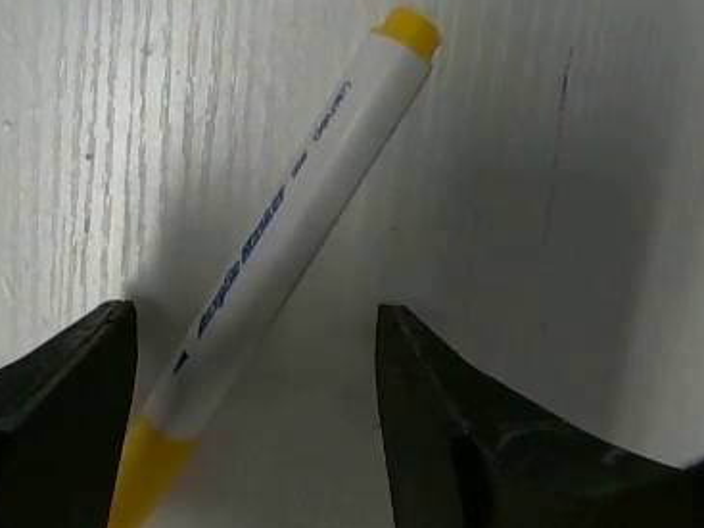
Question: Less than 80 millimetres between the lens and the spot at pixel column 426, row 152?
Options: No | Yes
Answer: No

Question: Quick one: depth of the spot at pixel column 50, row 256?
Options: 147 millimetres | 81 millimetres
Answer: 147 millimetres

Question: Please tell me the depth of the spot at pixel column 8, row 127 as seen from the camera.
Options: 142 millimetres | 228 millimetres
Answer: 142 millimetres

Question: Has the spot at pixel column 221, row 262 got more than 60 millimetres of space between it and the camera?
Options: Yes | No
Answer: Yes

